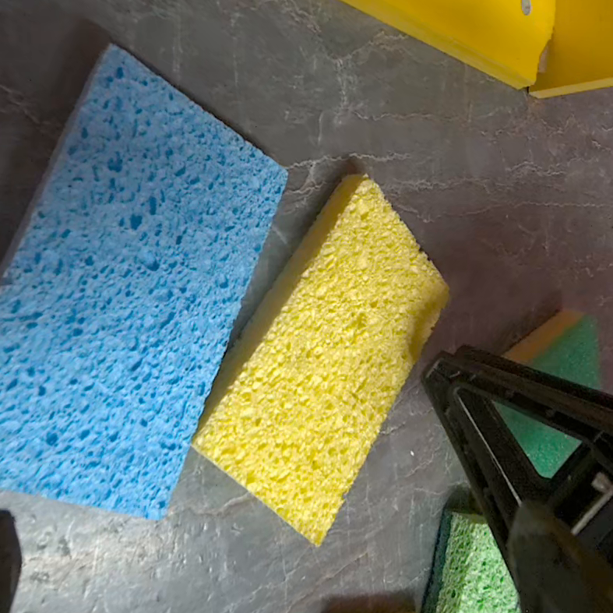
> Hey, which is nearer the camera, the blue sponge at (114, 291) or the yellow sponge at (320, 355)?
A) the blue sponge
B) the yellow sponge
A
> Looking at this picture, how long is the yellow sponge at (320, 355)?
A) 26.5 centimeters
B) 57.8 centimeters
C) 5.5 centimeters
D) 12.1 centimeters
D
